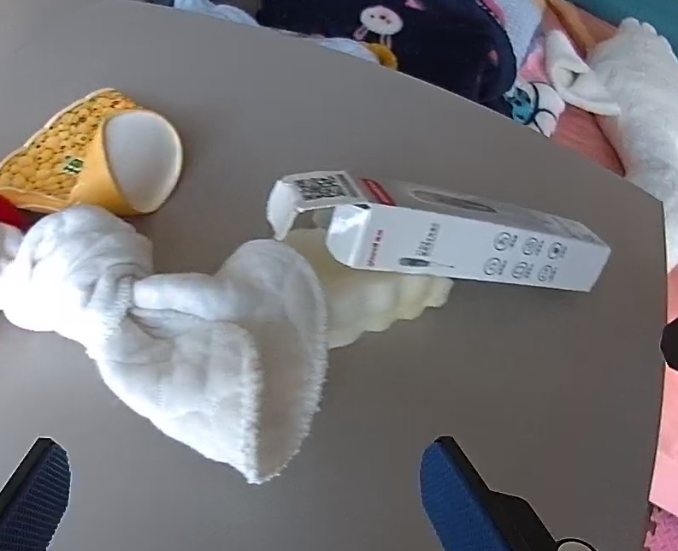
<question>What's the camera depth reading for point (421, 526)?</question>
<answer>It's roughly 0.175 m from the lens.</answer>
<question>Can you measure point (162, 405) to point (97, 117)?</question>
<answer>Somewhere around 0.193 m.</answer>
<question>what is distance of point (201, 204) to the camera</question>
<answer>Roughly 0.254 m.</answer>
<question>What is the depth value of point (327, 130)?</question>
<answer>0.307 m or so.</answer>
